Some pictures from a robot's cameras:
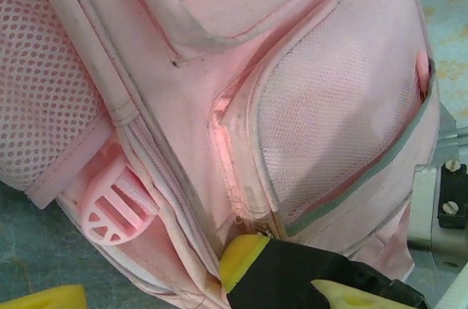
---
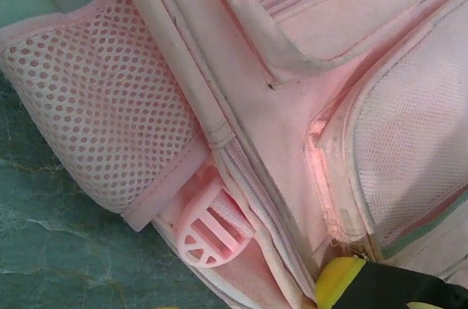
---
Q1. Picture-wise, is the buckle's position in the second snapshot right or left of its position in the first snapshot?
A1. right

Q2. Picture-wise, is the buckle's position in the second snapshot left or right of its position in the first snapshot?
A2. right

